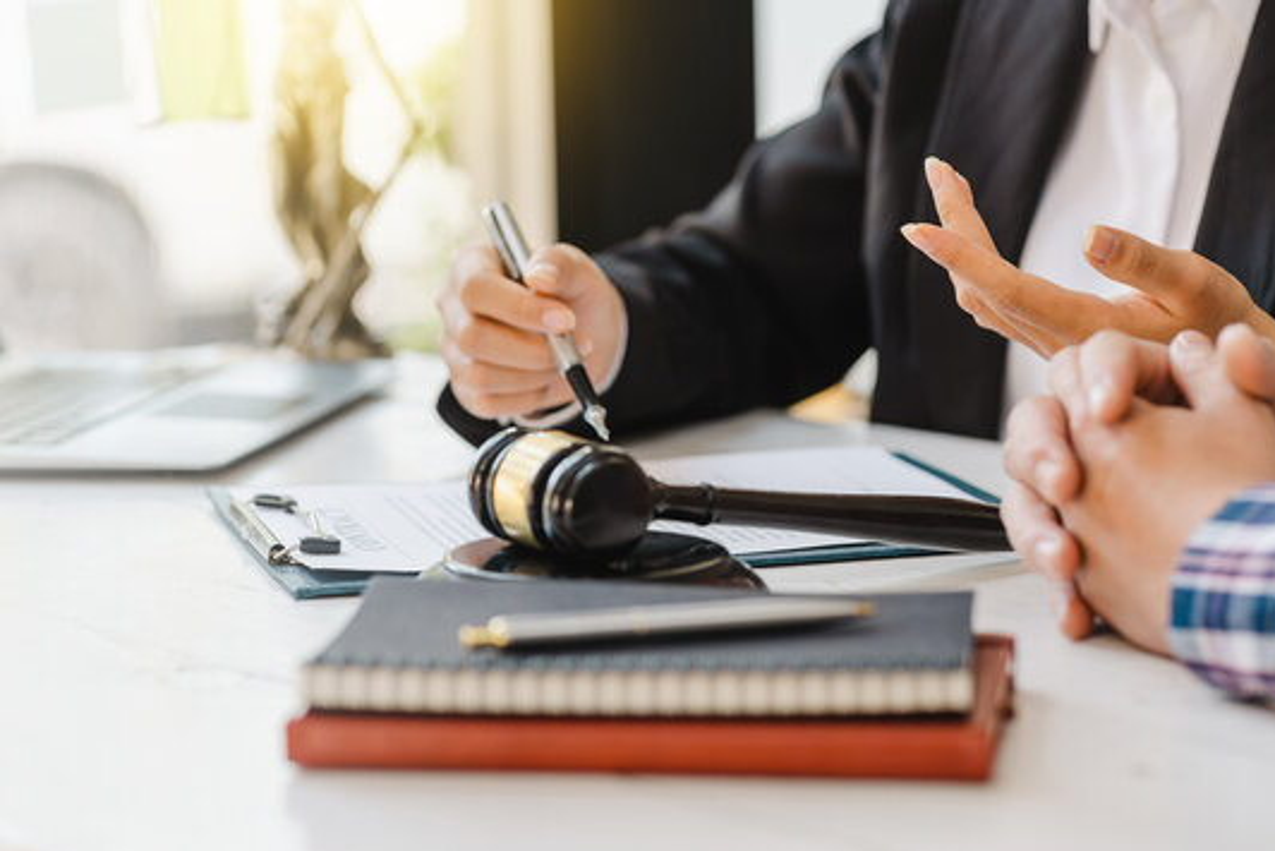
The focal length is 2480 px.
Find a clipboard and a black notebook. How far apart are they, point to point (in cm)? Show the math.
Clipboard: pixel (358, 581), depth ≈ 92.0 cm
Black notebook: pixel (641, 670), depth ≈ 71.0 cm
Difference across the image ≈ 11.1 cm
Depth difference = 92.0 - 71.0 = 21.0 cm
Total distance = √(difference across the image² + depth difference²) = √(11.1² + 21.0²) = 23.8 cm
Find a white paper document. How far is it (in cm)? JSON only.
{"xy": [451, 518], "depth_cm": 102.4}
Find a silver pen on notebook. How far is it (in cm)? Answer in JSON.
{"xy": [655, 622], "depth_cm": 72.9}
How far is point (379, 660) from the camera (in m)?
0.72
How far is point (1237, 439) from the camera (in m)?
0.80
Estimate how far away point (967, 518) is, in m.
0.95
